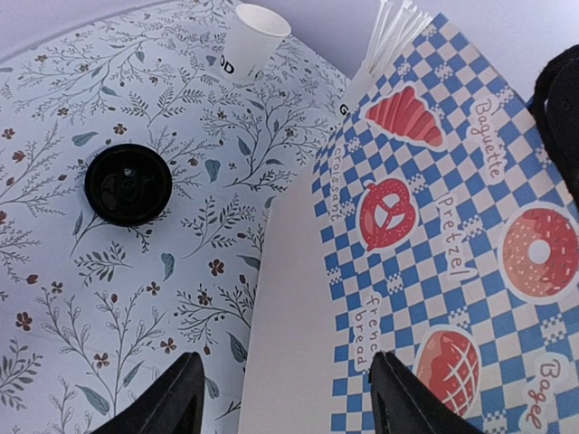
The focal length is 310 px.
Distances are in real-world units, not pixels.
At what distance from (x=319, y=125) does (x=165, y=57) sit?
27.6 centimetres

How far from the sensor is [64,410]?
0.17 meters

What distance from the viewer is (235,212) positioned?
345 millimetres

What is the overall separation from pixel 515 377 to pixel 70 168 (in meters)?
0.39

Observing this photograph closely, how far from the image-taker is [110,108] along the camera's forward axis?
32.6 centimetres

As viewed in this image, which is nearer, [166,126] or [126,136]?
[126,136]

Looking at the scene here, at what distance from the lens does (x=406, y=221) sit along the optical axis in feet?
0.54

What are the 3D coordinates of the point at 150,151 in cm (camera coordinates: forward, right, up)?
(29.8, -14.3, 6.4)

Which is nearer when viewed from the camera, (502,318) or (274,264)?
(502,318)

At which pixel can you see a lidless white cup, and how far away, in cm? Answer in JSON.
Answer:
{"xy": [246, 36], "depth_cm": 37.4}

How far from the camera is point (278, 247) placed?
0.944 ft

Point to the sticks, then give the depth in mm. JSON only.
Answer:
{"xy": [391, 36], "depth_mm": 425}

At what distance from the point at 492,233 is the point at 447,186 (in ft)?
0.12

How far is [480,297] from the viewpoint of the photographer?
112 millimetres

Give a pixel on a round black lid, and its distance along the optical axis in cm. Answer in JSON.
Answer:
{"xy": [128, 184], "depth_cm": 28.9}

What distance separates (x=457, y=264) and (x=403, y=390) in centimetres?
8.1

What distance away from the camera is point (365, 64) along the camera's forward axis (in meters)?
0.46

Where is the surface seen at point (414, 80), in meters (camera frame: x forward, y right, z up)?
(0.177, 0.084, 0.087)

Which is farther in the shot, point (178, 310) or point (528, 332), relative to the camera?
point (178, 310)

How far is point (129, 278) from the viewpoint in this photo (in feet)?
0.84
